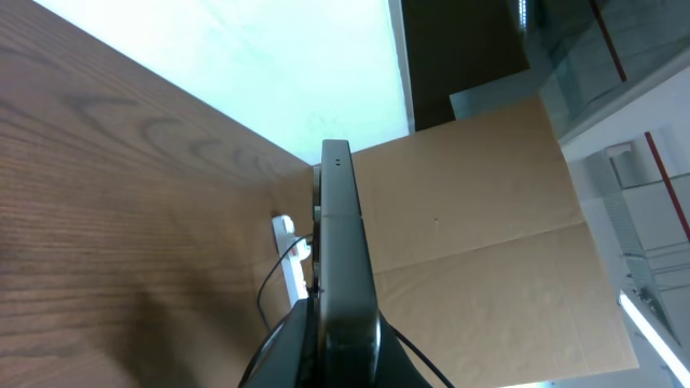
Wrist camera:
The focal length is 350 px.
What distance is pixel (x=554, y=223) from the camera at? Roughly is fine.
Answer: 103 cm.
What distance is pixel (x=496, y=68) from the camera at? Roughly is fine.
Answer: 112 cm.
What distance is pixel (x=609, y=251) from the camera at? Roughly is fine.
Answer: 325 cm.
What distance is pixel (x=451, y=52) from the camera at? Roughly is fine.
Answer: 112 cm.
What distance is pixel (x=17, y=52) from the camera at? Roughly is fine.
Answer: 32 cm.
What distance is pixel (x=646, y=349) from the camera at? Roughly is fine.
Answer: 297 cm.
